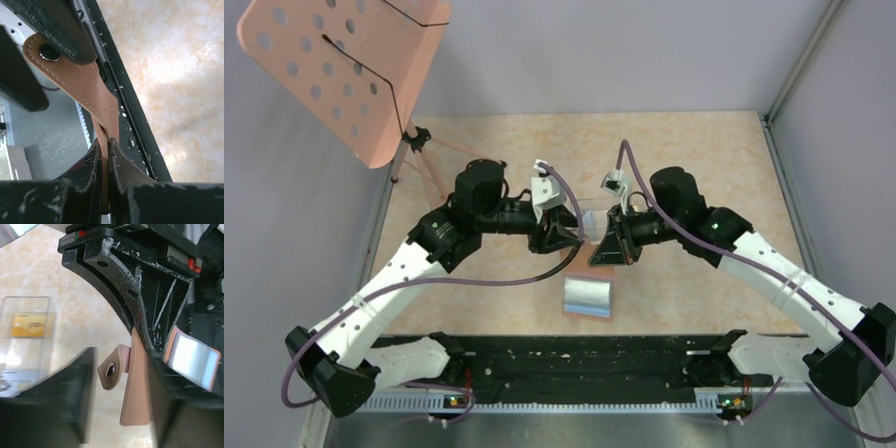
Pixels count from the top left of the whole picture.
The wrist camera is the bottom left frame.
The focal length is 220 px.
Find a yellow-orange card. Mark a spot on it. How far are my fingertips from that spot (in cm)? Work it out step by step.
Where the fingertips would meet: at (118, 354), depth ≈ 14.9 cm
Yellow-orange card: at (28, 326), depth ≈ 48.3 cm
Ahead = object depth - fingertip depth = 48.3 - 14.9 = 33.4 cm
Right of the fingertips ≈ -20.0 cm
Down from the fingertips ≈ -1.9 cm
Total distance = √(ahead² + right² + down²) = √(33.4² + (-20.0)² + (-1.9)²) = 39.0 cm
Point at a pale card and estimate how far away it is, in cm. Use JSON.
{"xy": [14, 379], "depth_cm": 43.4}
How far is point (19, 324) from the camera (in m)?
0.484
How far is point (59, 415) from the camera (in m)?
0.065
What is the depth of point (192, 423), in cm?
5.2
